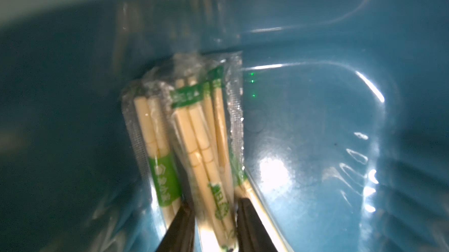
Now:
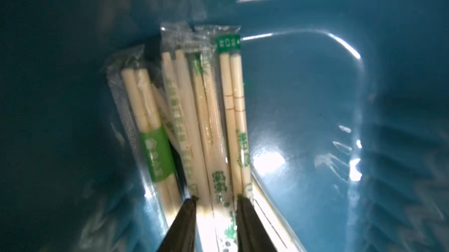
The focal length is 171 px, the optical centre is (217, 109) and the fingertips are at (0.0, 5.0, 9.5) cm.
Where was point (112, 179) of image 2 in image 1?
[123, 195]
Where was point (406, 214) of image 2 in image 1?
[418, 250]
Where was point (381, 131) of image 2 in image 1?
[398, 167]
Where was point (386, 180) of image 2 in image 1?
[402, 216]
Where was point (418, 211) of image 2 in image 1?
[431, 249]
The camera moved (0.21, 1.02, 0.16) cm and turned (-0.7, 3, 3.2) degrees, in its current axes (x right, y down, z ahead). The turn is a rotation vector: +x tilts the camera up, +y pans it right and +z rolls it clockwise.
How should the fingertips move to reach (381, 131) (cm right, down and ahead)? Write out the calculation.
Same point in image 1: (398, 167)
Lens distortion: small, but non-square pixels can throw off triangulation
Depth by eye: about 8.9 cm
Right of the camera = (x - centre x) * depth / focal length = (381 - 217) * 8.9 / 171 = 8.5 cm
Down from the camera = (y - centre y) * depth / focal length = (131 - 109) * 8.9 / 171 = 1.1 cm
Offset = (right, down, depth) - fingertips = (8.5, 1.1, 8.9) - (0.0, 5.0, 9.5) = (8.5, -3.9, -0.6) cm
Would closing now pinch that exact spot? no
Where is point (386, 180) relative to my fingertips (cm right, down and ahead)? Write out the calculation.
Same point in image 1: (402, 216)
Lens distortion: small, but non-square pixels can throw off triangulation
Depth by eye: about 9.3 cm
Right of the camera: about 9.2 cm
Down from the camera: about 3.6 cm
Offset = (right, down, depth) - fingertips = (9.2, 3.6, 9.3) - (0.0, 5.0, 9.5) = (9.2, -1.4, -0.2) cm
Would closing now pinch that exact spot? no
